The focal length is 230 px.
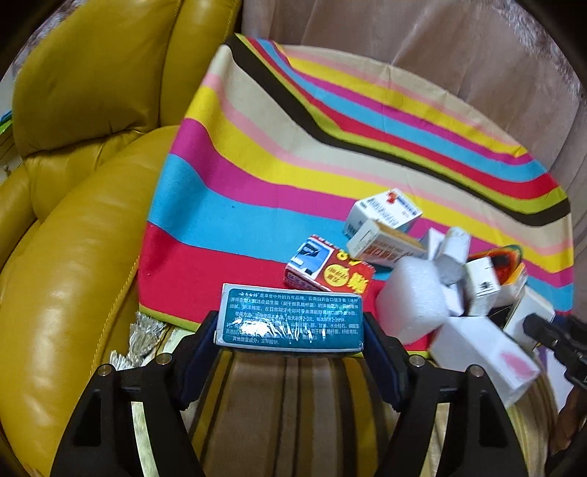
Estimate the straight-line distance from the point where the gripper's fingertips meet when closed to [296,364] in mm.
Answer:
36

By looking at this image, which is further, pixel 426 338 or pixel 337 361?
pixel 426 338

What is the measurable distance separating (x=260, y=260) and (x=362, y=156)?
0.828 feet

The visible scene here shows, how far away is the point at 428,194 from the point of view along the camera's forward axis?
0.958 feet

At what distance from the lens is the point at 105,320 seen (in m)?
0.129

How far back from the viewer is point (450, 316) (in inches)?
5.58

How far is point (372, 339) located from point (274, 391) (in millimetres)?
64

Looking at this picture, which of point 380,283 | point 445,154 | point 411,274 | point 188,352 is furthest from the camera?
point 445,154

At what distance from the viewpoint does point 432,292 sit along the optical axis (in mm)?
119

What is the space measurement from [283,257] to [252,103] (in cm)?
20.9

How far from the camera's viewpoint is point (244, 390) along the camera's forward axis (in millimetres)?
109

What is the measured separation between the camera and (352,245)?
0.162 metres

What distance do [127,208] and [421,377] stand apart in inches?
10.14

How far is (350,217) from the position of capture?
19.7 cm

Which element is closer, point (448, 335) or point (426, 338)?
point (448, 335)

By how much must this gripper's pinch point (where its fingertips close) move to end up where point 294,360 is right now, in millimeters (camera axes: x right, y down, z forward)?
(3, 35, 4)

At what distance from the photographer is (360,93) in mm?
425

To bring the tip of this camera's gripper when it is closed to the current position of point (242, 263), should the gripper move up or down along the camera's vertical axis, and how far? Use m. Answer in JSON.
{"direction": "up", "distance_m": 0.026}

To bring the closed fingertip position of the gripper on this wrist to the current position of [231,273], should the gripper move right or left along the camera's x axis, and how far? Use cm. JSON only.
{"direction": "left", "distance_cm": 4.7}

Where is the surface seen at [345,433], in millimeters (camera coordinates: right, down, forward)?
(28, 91, 84)

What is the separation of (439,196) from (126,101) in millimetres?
534

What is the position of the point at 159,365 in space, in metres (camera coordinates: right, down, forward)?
(-0.049, 0.042, 0.067)

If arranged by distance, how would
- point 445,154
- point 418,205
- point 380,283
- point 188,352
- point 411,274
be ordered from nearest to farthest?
point 188,352 < point 411,274 < point 380,283 < point 418,205 < point 445,154

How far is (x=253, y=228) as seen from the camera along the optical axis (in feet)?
0.688

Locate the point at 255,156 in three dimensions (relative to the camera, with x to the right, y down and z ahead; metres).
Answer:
(-0.040, -0.117, 0.252)

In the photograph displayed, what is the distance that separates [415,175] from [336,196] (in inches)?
7.27

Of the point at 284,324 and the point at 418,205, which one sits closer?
the point at 284,324
